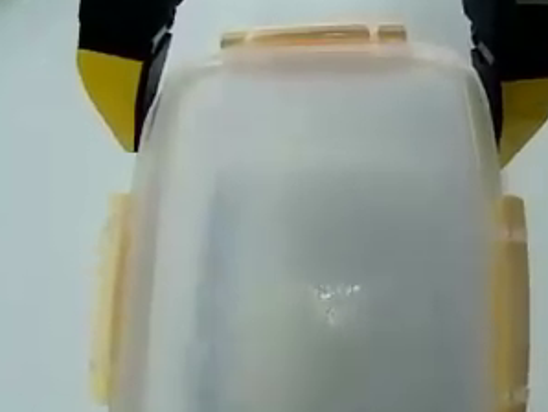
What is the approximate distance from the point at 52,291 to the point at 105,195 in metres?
0.066

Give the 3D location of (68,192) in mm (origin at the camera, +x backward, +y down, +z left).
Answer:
(-225, -13, 131)

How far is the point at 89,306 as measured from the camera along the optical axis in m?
0.193

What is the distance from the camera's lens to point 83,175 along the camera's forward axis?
0.226 metres

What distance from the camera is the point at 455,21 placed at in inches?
8.22

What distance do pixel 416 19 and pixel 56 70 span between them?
0.277m

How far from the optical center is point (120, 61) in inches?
3.92

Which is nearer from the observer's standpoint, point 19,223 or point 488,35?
point 488,35

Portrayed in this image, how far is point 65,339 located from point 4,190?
0.448 feet

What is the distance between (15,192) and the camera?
0.241 m

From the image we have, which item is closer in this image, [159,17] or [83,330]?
[159,17]

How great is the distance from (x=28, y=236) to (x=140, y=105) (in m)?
0.171

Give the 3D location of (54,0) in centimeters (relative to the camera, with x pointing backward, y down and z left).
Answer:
(-33.9, -23.7, 24.4)

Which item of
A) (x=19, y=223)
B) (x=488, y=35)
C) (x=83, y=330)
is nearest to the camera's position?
(x=488, y=35)

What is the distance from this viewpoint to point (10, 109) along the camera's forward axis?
0.926 ft

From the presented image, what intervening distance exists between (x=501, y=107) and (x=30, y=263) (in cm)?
25.9

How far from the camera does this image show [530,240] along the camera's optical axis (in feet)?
0.504

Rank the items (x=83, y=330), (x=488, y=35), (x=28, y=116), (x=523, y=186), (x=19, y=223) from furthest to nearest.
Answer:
(x=28, y=116), (x=19, y=223), (x=83, y=330), (x=523, y=186), (x=488, y=35)

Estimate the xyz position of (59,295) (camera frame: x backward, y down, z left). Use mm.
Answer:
(-201, 47, 127)

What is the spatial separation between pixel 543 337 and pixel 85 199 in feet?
0.843

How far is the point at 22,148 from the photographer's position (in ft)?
0.839

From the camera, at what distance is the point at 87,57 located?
0.099 metres

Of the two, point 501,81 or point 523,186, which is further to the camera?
point 523,186
